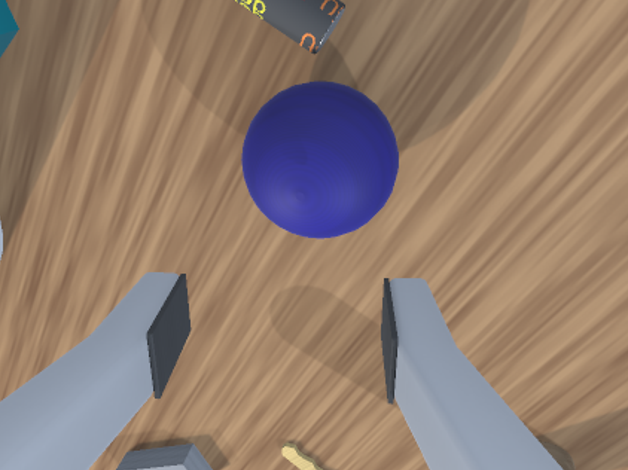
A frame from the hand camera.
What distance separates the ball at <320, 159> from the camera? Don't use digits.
five inches
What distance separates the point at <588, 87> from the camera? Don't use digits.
five inches
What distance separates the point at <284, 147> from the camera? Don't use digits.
five inches
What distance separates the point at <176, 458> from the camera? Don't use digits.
ten inches
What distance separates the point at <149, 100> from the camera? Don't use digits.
seven inches
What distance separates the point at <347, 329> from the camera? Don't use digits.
eight inches
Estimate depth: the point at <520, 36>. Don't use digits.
five inches
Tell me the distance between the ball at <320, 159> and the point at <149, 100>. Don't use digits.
three inches
